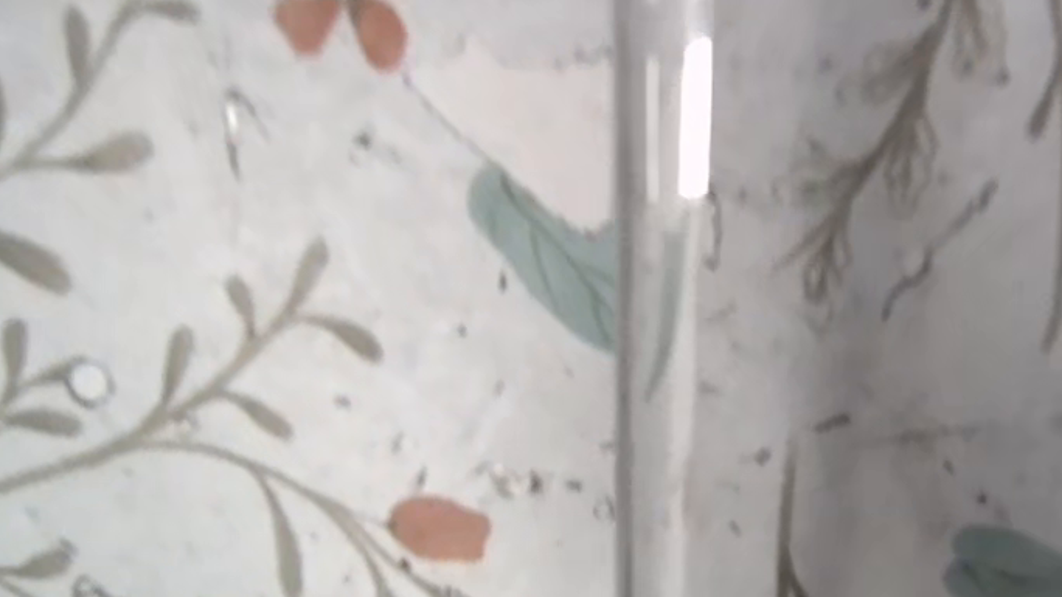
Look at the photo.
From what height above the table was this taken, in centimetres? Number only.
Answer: 10.6
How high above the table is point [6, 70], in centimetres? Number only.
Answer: 0.0
